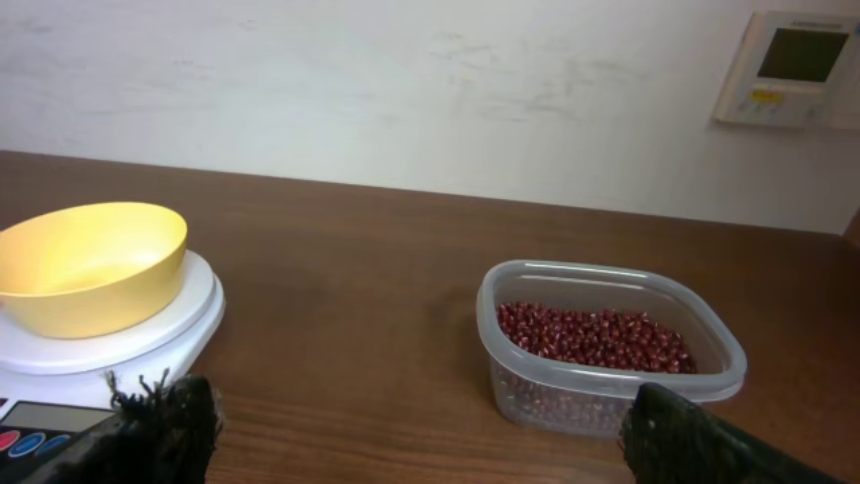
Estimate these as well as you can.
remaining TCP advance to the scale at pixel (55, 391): 126 millimeters
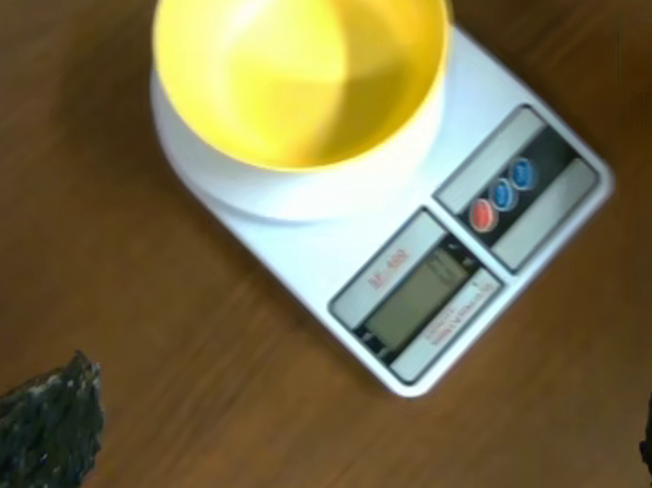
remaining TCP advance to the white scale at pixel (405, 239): 176 millimeters
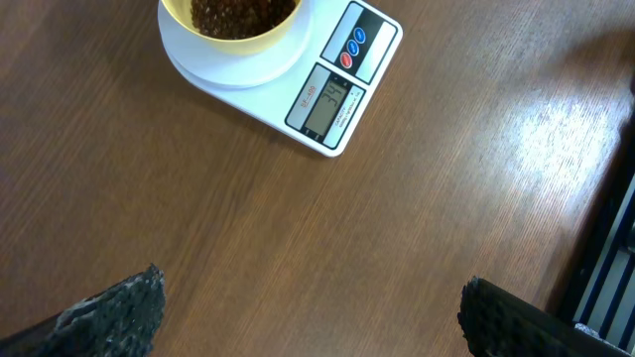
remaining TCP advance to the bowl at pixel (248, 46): 205 millimeters
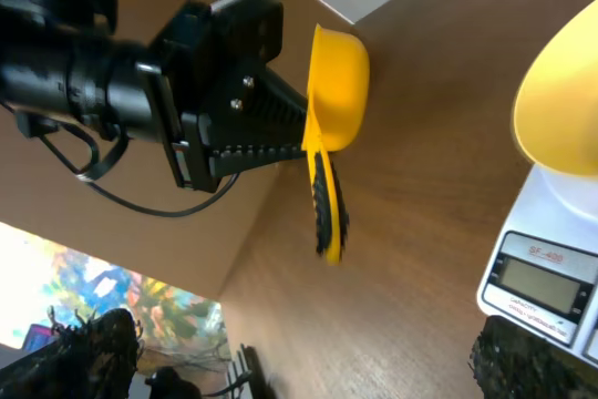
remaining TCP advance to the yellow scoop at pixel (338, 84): 108 millimeters
